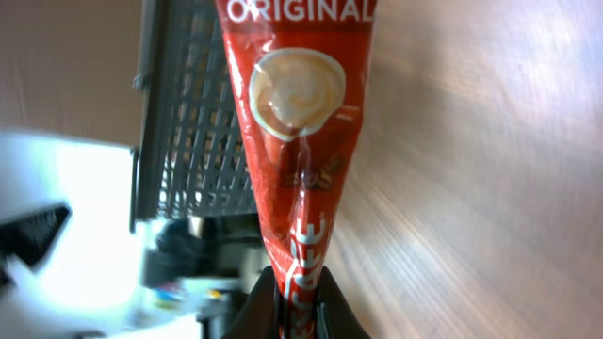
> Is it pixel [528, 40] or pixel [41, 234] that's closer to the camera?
pixel [528, 40]
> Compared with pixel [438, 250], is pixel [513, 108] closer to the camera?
yes
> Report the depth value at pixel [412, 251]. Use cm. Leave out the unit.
32.0
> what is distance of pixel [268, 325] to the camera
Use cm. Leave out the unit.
6.3
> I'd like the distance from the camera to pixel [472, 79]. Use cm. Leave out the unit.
28.0
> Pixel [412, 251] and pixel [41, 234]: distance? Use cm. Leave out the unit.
37.2
